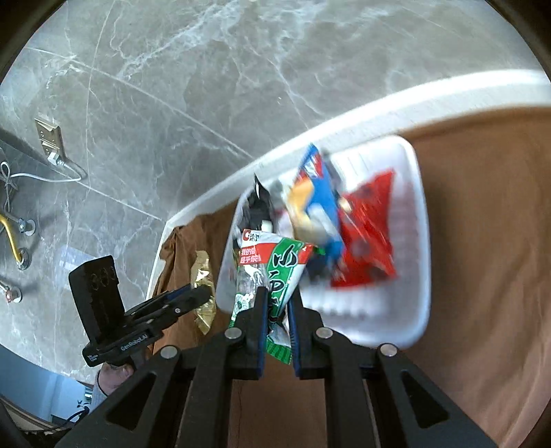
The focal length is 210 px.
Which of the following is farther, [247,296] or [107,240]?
[107,240]

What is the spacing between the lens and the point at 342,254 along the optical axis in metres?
0.159

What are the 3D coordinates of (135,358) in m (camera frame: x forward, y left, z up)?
(0.165, 0.158, -0.135)

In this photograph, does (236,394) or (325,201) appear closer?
(325,201)

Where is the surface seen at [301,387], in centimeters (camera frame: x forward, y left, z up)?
(18.2, -2.6, -16.0)

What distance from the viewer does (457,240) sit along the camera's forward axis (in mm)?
126

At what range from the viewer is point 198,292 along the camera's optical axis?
0.198m

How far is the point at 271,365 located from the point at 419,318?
179 millimetres

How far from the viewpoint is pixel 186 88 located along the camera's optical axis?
18.1 centimetres

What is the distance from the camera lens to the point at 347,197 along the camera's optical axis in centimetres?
17.6

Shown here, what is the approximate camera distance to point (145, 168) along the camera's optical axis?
341 millimetres

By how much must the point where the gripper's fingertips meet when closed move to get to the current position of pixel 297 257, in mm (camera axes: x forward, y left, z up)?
(-17, -10, 26)

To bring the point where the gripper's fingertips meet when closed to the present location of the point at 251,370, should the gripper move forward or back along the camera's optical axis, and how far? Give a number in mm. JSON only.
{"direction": "back", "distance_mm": 66}

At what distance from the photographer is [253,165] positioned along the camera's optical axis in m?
0.304

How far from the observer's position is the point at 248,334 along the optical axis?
80 mm

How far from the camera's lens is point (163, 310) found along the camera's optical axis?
6.65 inches

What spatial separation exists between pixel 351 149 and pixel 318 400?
0.274m

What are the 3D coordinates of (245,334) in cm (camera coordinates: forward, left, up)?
(7.8, 1.3, -4.0)

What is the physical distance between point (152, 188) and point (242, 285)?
413 millimetres

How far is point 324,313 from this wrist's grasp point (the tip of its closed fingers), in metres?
0.092

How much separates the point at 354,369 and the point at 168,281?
60.2 centimetres

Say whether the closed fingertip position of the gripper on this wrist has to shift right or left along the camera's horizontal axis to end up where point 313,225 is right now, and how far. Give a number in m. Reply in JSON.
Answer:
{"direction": "right", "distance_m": 0.028}

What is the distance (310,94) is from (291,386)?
315 mm

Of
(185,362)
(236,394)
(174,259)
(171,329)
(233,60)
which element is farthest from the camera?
(174,259)

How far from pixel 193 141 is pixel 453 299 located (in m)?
0.358

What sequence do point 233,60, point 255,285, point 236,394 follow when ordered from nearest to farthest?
point 255,285, point 233,60, point 236,394

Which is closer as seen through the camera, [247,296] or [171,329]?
[247,296]
